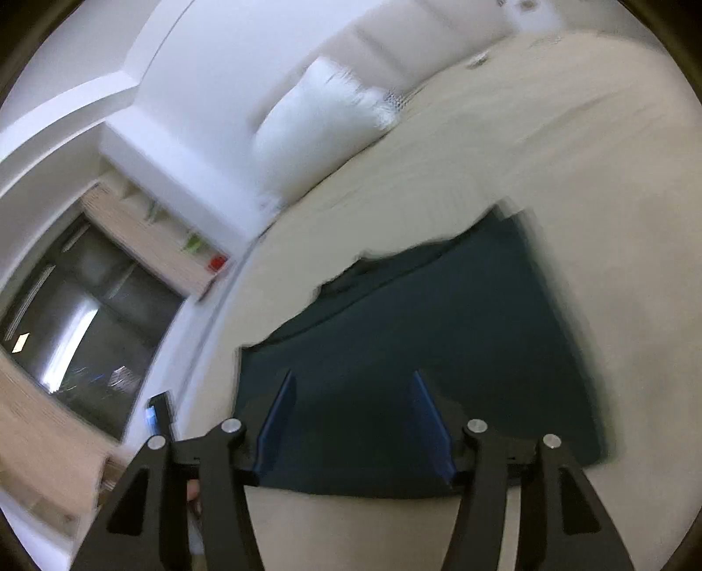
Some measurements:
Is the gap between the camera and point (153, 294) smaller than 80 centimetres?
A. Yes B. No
B.
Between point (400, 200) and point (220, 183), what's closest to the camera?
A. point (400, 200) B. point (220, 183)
A.
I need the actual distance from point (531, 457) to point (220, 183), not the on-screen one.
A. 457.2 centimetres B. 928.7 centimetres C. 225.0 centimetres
C.
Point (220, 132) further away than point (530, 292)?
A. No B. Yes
B.
